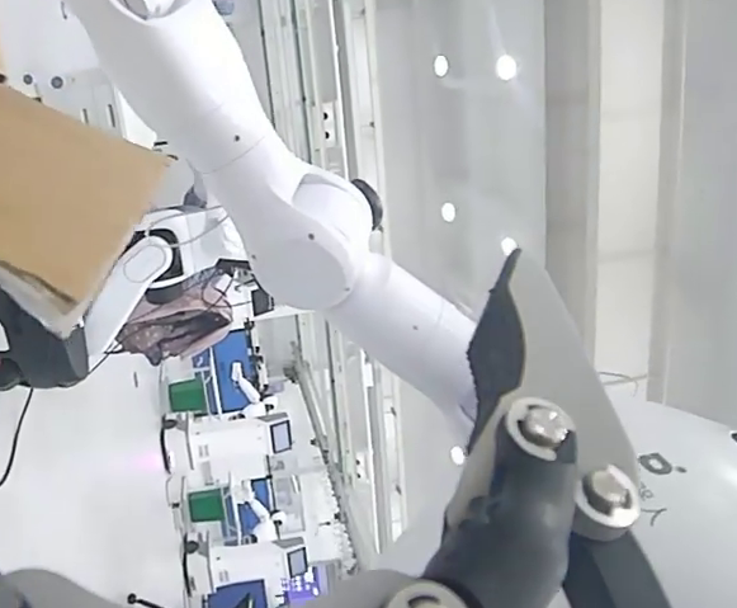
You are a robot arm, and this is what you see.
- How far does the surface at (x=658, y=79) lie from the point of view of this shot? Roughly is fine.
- ~6.39 meters
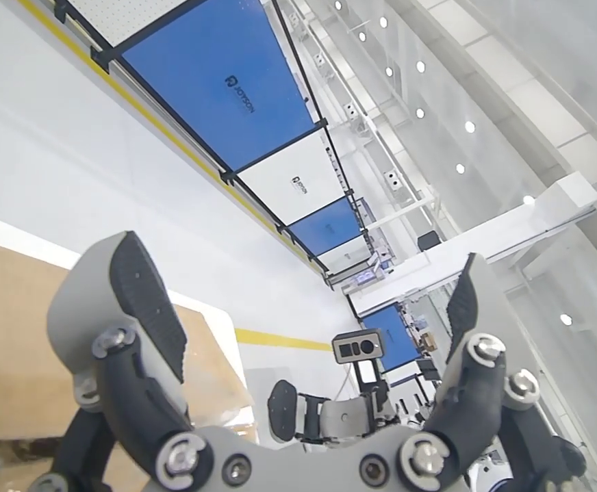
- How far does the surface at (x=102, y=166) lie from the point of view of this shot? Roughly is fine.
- ~1.55 meters
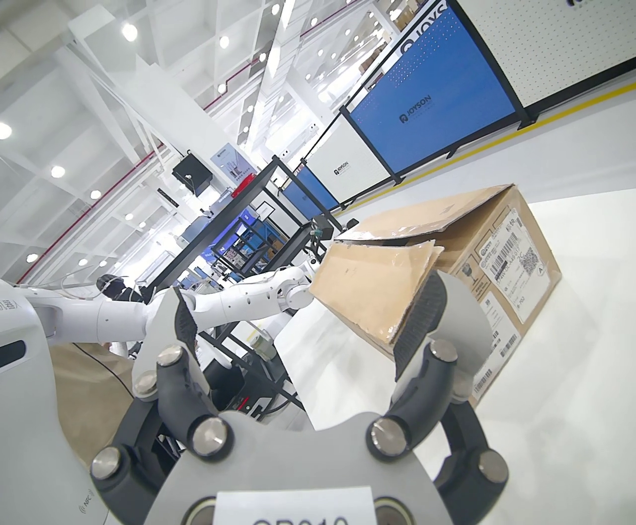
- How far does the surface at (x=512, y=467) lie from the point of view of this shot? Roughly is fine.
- ~0.23 meters
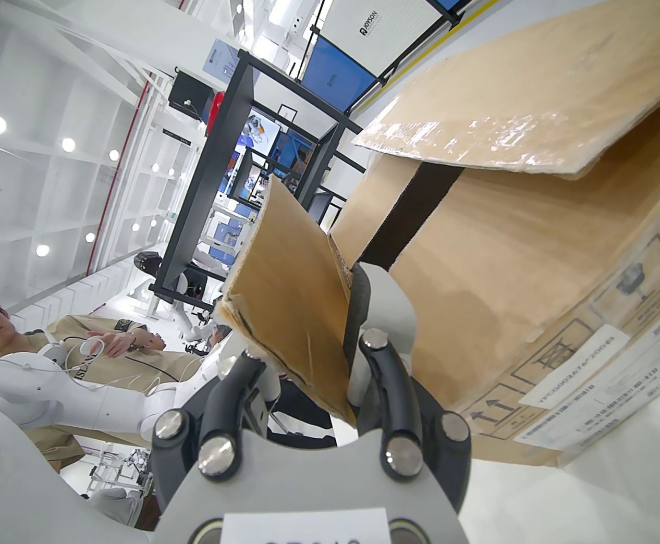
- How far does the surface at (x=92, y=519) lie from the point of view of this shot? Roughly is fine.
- ~0.33 meters
